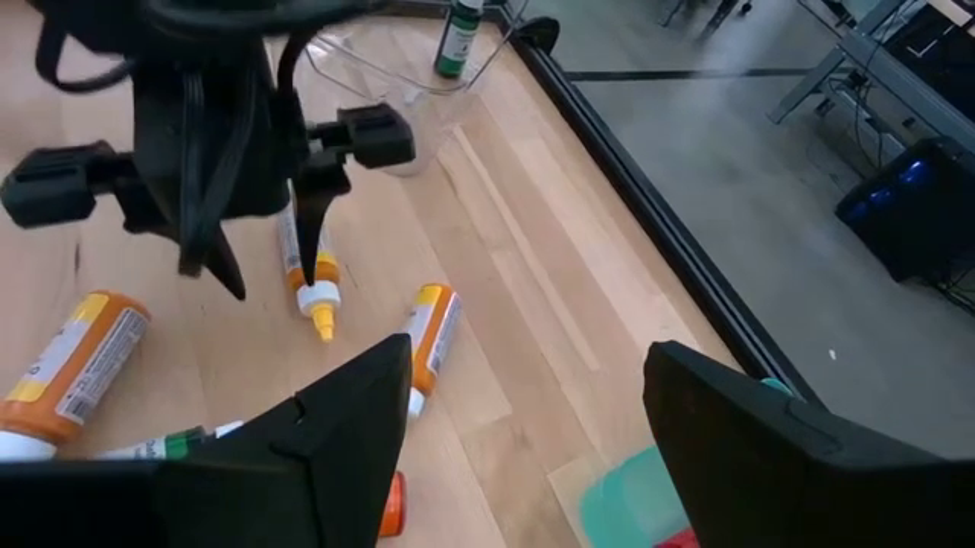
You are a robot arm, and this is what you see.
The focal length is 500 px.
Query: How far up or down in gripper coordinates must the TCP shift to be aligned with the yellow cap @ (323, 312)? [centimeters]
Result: The gripper should go 8.8 cm down.
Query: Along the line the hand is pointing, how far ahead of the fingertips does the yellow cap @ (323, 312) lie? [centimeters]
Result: 20.6 cm along the approach axis.
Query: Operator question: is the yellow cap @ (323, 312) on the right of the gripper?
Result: No
